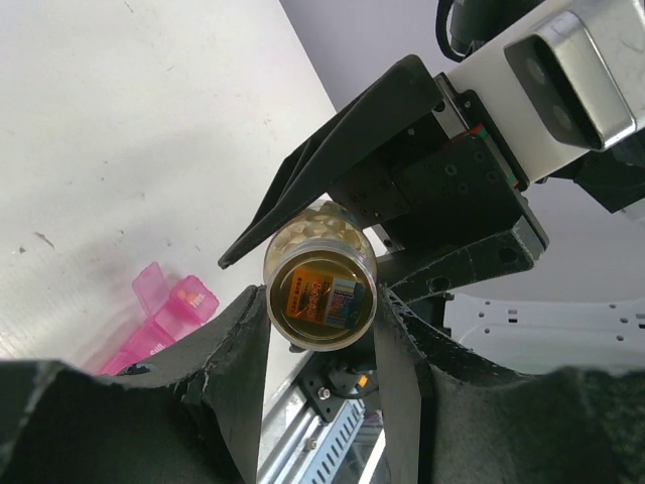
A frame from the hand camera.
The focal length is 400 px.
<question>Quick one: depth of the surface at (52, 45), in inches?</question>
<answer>Around 13.0 inches.</answer>
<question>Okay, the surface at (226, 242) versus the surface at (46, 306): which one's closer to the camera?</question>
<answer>Going with the surface at (46, 306).</answer>
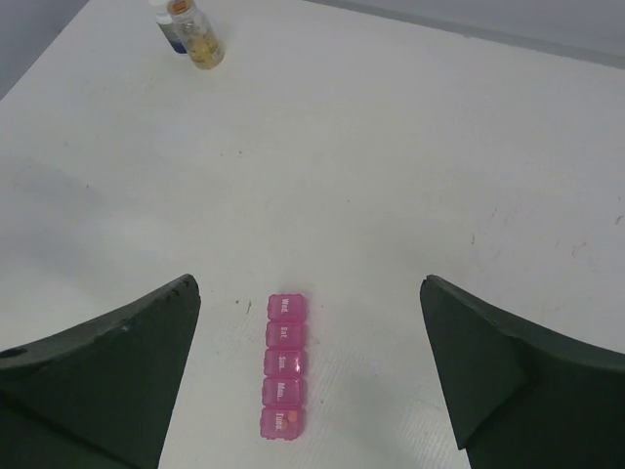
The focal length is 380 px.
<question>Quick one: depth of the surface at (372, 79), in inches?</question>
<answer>Around 20.9 inches.</answer>
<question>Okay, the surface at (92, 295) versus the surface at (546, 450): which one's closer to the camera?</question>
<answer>Going with the surface at (546, 450).</answer>
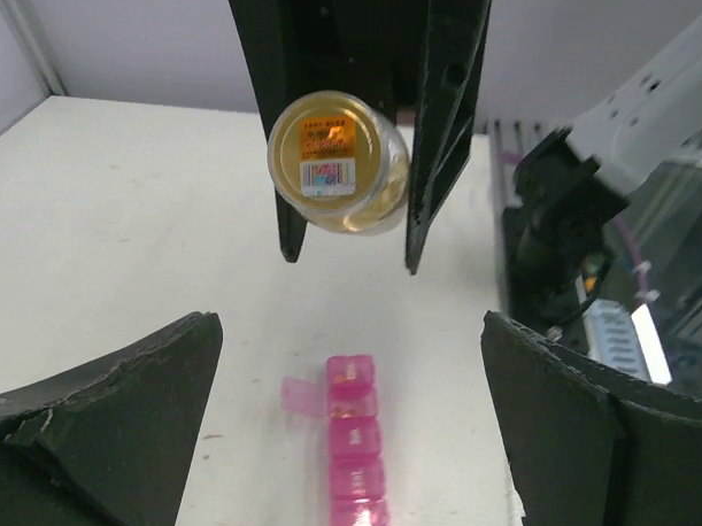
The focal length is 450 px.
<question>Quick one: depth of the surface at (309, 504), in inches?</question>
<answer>Around 12.7 inches.</answer>
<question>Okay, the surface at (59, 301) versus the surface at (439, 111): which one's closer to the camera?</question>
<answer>Going with the surface at (439, 111).</answer>
